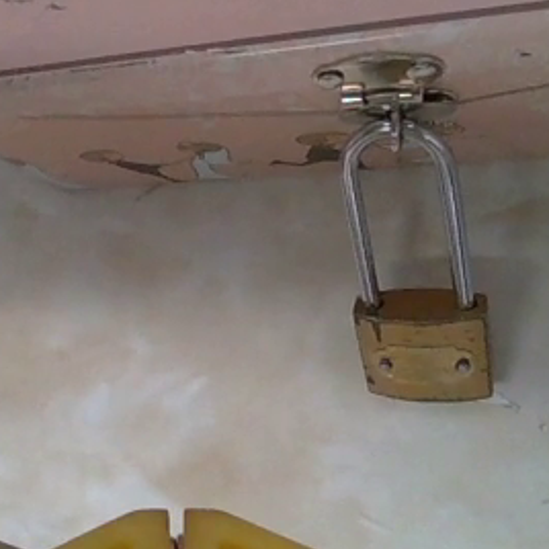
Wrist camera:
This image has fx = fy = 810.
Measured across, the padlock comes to 2.4cm.
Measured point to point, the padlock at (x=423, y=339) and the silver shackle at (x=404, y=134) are 5.0cm apart.
